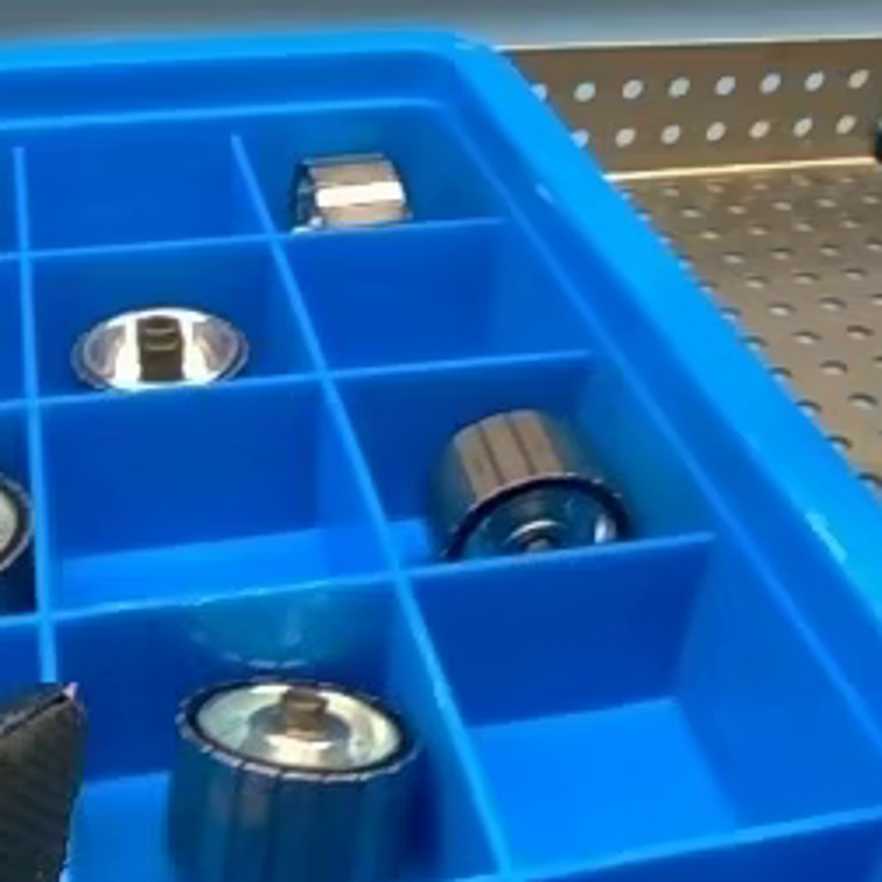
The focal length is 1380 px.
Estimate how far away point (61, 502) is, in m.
0.244
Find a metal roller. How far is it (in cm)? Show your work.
Pixel: (295, 768)
Opposite edges: (169, 794), (414, 794)
Size in the image = 414 - 169 = 245 px
Real size ≈ 3.3 cm
Distance from the camera = focal length * real size / size in the image = 1380 * 3.3 / 245 = 18.6 cm
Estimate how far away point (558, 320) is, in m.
0.270
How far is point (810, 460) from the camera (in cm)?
20.1
